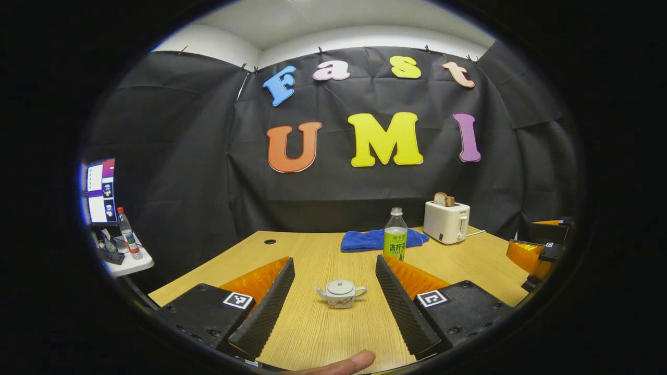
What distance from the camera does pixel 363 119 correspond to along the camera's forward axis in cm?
72.6

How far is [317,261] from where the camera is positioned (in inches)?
19.24

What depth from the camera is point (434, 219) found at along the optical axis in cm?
56.4

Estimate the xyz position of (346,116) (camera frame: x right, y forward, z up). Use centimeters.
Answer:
(6.8, 74.6, 42.2)

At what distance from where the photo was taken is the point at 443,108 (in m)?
0.622

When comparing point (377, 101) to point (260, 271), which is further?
point (377, 101)

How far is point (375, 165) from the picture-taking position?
73.0cm

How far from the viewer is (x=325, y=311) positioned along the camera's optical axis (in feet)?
0.832

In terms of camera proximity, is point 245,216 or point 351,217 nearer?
point 351,217

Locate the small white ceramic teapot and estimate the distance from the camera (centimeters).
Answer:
(340, 294), 24.7 centimeters

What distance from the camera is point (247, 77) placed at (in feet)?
2.762

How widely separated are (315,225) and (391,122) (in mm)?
676

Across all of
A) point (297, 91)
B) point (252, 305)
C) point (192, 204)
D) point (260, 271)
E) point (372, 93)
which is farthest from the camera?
point (297, 91)

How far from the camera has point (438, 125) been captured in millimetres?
641

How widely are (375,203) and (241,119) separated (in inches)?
37.47

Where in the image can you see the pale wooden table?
(323, 333)

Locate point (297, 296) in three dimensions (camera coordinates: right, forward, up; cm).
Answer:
(-8.1, 30.4, -27.2)

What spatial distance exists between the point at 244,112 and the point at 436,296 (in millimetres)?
1172

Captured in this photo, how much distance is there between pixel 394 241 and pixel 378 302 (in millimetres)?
166
